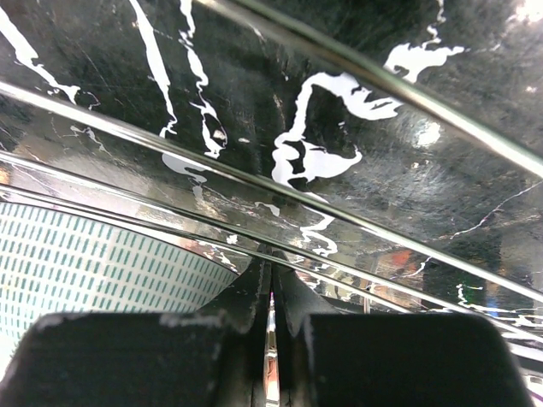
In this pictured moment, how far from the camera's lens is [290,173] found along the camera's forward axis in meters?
0.10

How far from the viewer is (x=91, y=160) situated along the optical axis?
5.31 inches

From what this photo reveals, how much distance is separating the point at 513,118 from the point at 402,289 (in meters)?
0.15

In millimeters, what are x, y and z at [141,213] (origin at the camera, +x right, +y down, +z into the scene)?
(-70, 5, 182)

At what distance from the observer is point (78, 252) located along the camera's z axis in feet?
0.33

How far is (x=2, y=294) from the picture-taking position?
0.319 ft

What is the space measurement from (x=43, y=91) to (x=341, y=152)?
0.09 metres

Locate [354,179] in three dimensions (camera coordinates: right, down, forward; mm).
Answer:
(24, -7, 98)

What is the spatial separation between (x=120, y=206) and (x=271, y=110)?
131mm

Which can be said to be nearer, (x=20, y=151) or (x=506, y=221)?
(x=506, y=221)

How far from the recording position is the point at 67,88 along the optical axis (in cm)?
9.2

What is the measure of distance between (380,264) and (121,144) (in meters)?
0.13

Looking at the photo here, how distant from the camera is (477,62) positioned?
54 millimetres

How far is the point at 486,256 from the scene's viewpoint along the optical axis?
124mm

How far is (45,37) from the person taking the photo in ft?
0.25

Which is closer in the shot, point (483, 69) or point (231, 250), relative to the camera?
point (483, 69)

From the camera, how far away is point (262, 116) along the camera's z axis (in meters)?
0.08

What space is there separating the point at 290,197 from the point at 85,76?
0.234 ft

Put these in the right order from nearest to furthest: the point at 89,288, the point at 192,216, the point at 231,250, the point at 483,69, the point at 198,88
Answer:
the point at 483,69
the point at 198,88
the point at 89,288
the point at 192,216
the point at 231,250

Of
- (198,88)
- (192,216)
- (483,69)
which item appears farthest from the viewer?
(192,216)

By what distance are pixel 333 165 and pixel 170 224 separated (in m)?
0.12

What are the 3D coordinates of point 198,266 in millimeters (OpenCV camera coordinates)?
(-26, 22, 119)

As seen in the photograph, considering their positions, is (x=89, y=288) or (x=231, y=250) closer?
(x=89, y=288)
